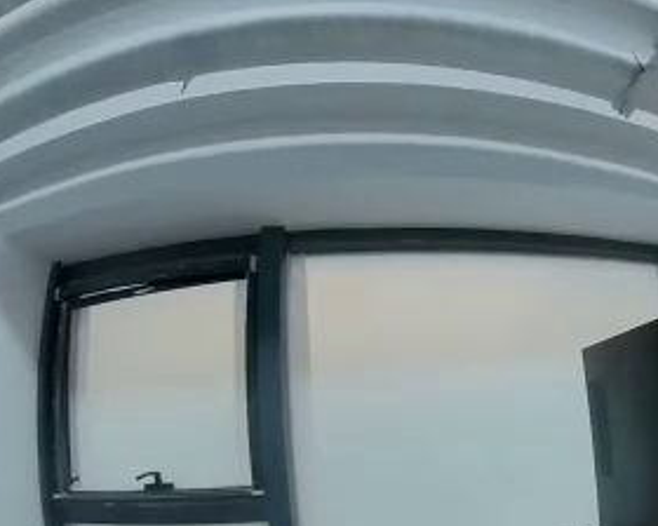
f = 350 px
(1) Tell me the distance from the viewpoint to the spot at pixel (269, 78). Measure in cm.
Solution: 103.4 cm
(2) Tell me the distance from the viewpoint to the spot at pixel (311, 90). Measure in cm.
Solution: 106.6 cm
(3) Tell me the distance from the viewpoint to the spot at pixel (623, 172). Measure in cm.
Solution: 102.0 cm
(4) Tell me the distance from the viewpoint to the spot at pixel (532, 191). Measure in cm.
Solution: 104.0 cm
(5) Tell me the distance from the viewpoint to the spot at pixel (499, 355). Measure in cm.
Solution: 106.6 cm
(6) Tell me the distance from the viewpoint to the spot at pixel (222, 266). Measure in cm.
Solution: 127.3 cm
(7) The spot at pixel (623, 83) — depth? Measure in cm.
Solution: 81.8 cm
